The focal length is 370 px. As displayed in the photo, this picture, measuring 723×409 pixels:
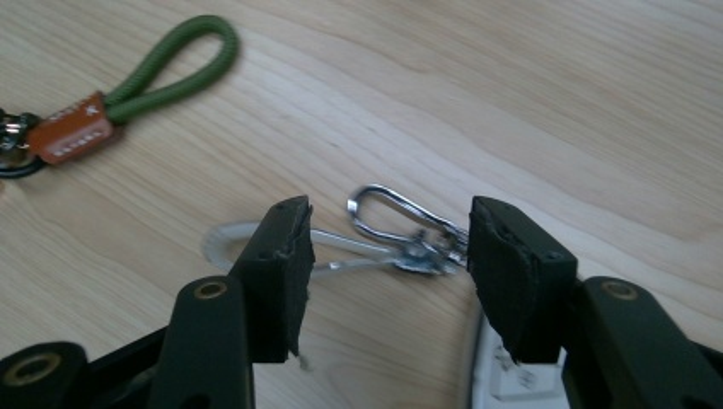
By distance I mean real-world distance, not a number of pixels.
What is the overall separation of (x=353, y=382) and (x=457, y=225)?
77mm

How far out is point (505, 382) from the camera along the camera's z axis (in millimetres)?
138

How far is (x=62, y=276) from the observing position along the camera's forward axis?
163mm

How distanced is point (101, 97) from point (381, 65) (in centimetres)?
12.6

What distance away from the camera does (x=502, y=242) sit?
3.04 inches

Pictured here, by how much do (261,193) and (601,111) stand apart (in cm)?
14.8

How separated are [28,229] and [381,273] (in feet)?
0.525

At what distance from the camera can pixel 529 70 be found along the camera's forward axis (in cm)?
15.8

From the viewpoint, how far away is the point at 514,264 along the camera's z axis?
0.074m

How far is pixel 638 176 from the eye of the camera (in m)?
0.151

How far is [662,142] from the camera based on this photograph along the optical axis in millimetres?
152

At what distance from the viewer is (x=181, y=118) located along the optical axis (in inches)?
6.55

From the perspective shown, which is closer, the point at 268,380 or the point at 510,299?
the point at 510,299

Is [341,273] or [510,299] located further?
[341,273]

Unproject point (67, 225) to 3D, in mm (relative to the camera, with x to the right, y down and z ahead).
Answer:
(-132, 10, 165)

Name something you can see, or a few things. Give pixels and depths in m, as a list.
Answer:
- lanyard (128, 84): 0.166 m
- white fob (502, 375): 0.138 m

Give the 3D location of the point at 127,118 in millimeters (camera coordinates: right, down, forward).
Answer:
(-105, -39, 165)

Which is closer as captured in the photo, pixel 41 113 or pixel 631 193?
pixel 631 193
